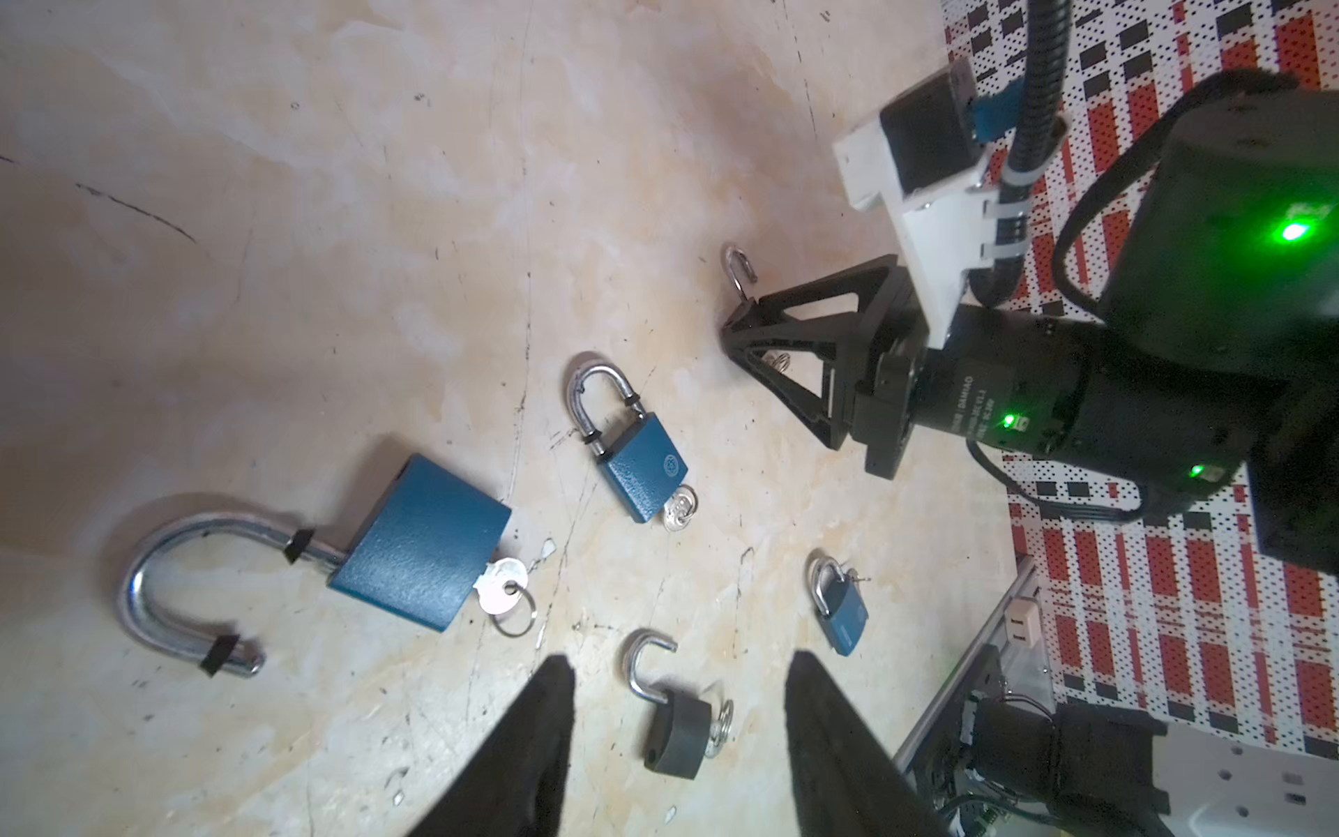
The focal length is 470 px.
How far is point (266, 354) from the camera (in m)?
0.145
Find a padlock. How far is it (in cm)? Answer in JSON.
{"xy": [644, 466], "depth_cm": 21.8}
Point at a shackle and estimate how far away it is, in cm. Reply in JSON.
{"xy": [220, 652], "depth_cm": 12.9}
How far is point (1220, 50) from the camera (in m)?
0.468
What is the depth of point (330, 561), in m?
0.144
